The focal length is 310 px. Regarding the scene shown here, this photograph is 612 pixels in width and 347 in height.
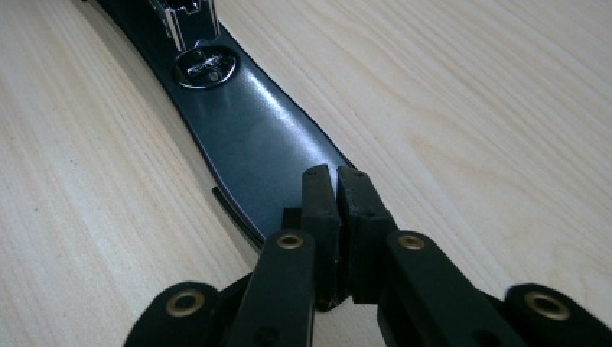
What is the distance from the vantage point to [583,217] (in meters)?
0.141

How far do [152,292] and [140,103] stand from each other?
0.271ft

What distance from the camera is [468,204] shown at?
137 mm

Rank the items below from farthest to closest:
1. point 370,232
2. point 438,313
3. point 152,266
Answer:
point 152,266, point 370,232, point 438,313

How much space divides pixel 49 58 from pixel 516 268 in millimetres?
227

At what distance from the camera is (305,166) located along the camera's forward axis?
4.70 inches

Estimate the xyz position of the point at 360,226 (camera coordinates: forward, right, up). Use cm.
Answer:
(7.2, 1.3, -1.2)

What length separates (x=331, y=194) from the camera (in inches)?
3.27

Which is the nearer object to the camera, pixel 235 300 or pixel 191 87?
pixel 235 300

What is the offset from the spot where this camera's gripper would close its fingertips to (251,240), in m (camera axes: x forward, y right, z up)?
(-0.003, -0.028, -0.017)

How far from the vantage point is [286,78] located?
155 mm

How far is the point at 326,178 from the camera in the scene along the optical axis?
0.300 ft

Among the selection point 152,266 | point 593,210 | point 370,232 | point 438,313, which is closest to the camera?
point 438,313

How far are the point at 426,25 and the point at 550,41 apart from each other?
0.255 ft

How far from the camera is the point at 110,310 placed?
107 millimetres

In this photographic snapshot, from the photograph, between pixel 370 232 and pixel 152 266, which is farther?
pixel 152 266

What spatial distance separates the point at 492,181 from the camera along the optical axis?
5.64 inches

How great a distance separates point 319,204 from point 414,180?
7.6 centimetres

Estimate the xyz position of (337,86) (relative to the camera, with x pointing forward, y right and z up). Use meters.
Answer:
(0.157, 0.016, 0.044)

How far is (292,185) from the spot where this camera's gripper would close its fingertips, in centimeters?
1.4

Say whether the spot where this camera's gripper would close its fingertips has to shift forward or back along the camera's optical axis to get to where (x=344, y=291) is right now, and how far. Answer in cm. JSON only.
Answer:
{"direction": "back", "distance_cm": 3.3}

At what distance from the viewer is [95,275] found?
0.111 meters

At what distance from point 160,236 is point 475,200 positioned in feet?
0.434

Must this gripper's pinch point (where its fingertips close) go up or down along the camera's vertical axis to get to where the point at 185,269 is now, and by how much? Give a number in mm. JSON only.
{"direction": "down", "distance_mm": 29}

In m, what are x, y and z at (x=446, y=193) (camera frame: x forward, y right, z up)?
(0.138, 0.062, -0.009)

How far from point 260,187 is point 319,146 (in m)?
0.028

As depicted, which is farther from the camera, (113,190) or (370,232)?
(113,190)
